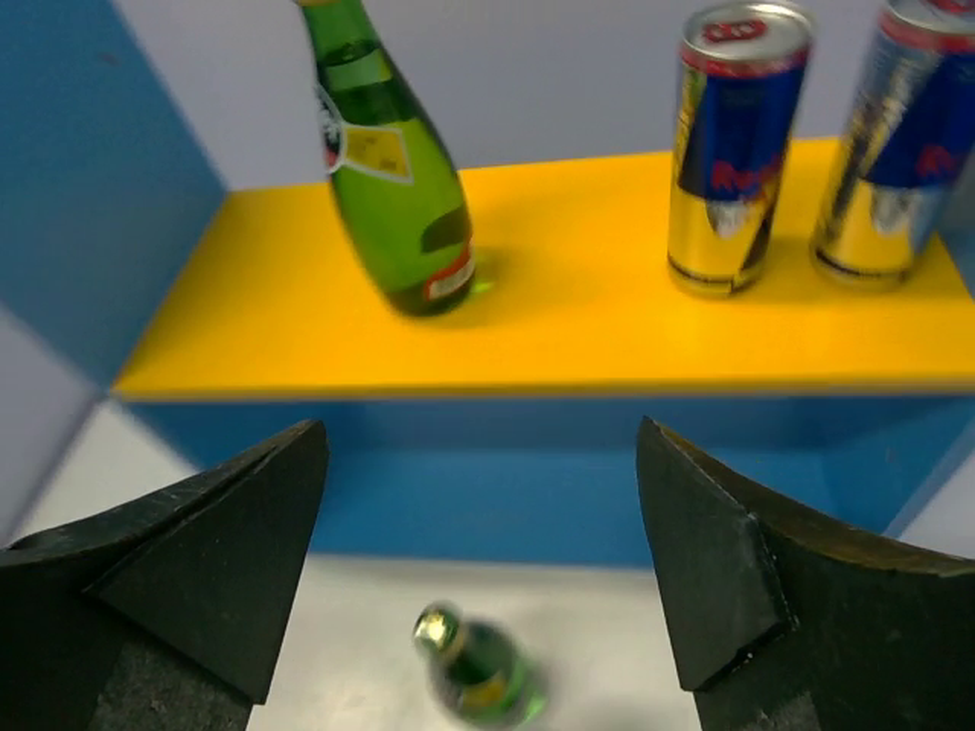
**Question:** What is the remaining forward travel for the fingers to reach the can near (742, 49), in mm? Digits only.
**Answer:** 168

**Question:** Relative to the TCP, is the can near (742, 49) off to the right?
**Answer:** yep

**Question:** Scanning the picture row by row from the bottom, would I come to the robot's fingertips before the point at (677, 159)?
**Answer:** yep

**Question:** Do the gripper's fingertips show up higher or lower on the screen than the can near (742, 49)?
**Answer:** lower

